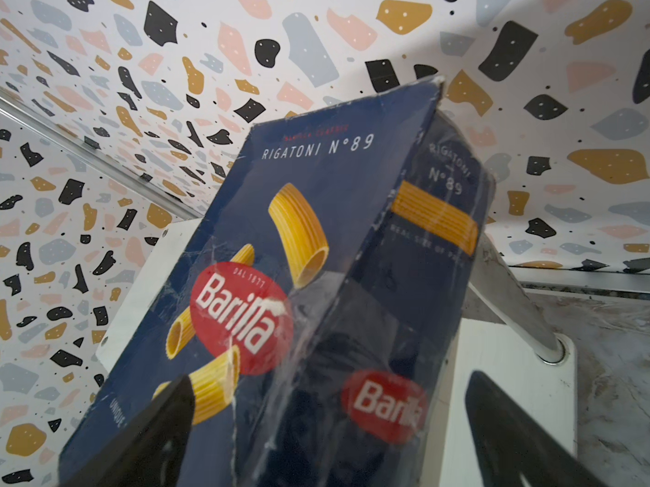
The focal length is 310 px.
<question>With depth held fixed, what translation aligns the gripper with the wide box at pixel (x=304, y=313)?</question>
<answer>left: 0.6 centimetres, up: 1.9 centimetres</answer>
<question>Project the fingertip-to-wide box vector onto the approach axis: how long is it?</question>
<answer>1.0 centimetres</answer>
